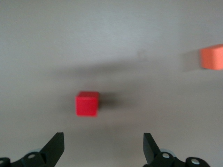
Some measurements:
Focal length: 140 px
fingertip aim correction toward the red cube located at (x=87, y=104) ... Left 1.9 inches, up 0.2 inches
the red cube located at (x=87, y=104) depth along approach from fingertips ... 5.7 inches
